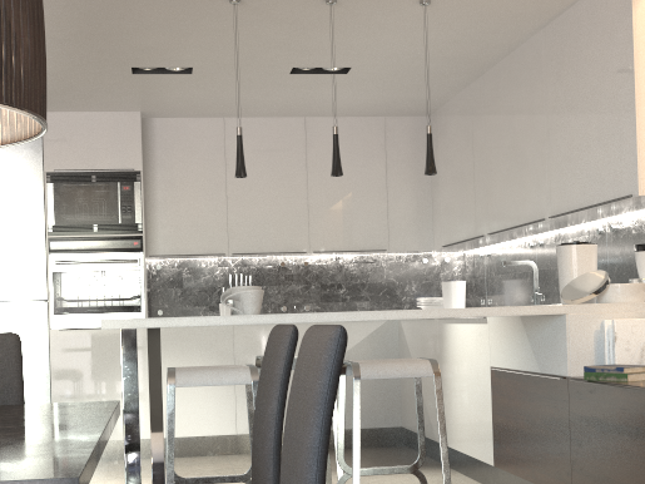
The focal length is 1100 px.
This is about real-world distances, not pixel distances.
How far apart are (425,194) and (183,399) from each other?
2.42m

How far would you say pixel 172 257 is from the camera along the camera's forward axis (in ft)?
27.3

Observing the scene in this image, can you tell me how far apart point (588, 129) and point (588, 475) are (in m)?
1.77

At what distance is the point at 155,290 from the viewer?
8.49 m

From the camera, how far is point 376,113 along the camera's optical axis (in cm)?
837

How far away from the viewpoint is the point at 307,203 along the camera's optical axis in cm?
837

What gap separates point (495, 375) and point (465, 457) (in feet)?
3.11

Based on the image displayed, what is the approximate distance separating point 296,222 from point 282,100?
3.33 feet

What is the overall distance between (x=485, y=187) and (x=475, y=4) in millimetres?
1821

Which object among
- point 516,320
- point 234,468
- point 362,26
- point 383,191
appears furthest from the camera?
point 383,191

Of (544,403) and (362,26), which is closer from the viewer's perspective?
(544,403)

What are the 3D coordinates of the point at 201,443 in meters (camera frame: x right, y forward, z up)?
(-0.88, 7.91, -1.46)

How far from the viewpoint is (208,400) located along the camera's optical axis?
25.9 feet

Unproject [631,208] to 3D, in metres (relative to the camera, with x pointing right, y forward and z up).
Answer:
(1.53, 5.49, 0.16)

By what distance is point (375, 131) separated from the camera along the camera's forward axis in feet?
27.8

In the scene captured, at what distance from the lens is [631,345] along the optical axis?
4.69 meters

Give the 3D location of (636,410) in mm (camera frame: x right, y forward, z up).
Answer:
(1170, 4074, -628)

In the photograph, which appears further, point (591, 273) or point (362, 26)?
point (362, 26)

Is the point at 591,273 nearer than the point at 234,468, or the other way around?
the point at 591,273

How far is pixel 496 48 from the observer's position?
6.46m

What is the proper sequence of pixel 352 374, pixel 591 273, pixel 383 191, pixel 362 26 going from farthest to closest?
pixel 383 191, pixel 362 26, pixel 591 273, pixel 352 374

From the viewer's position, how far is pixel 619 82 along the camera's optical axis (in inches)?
199

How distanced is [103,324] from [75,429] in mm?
2232
